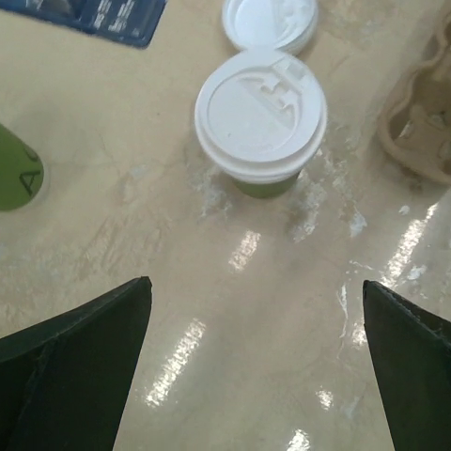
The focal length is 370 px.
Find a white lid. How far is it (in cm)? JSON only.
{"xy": [283, 25], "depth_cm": 35.2}
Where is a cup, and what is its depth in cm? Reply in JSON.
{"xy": [7, 173], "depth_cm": 28.6}
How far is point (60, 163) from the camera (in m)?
0.35
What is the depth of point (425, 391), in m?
0.09
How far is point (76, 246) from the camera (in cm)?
33.6
